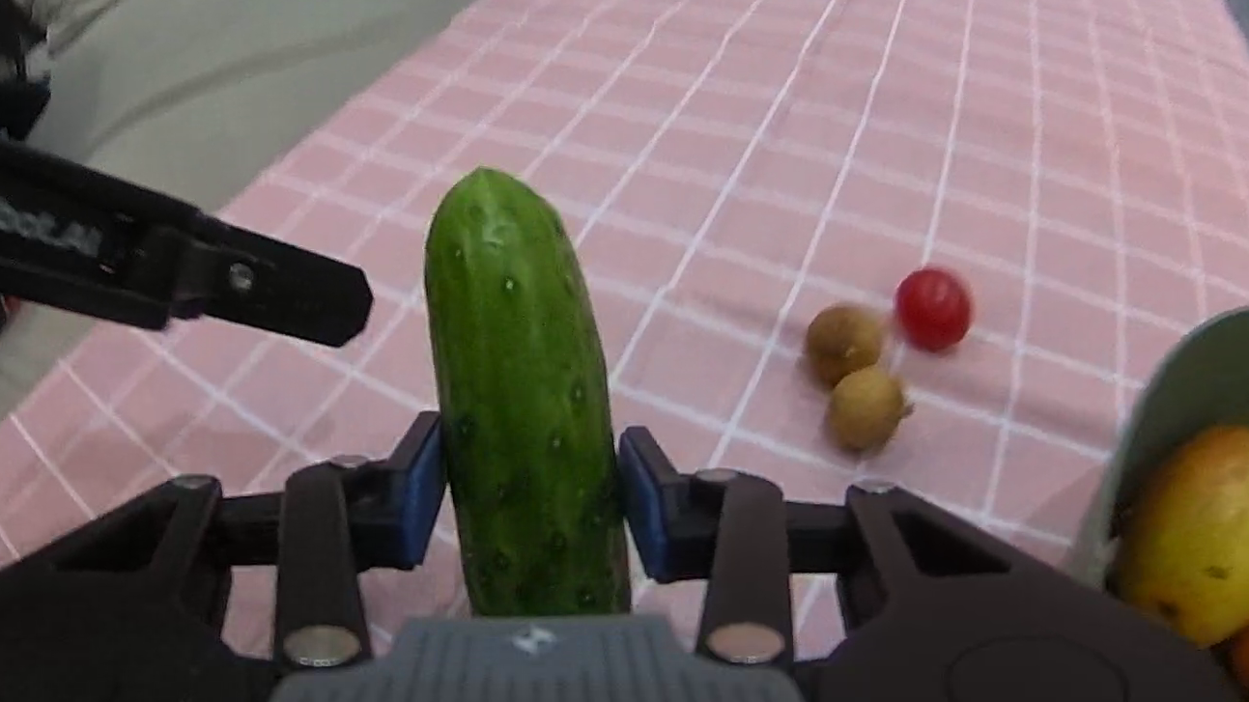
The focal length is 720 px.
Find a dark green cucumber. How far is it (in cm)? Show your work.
Location: (510, 319)
Edges: (440, 403), (607, 384)
Size in pixels = √((607 − 440)² + (403 − 384)²) = 168 px
Actual size ≈ 3.0 cm
Depth = focal length × actual size / size in pixels = 720 × 3.0 / 168 = 12.9 cm
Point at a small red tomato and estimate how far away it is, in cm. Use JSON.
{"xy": [934, 306], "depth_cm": 23.2}
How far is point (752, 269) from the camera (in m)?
0.286
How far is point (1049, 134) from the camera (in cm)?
31.0
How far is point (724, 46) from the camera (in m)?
0.407
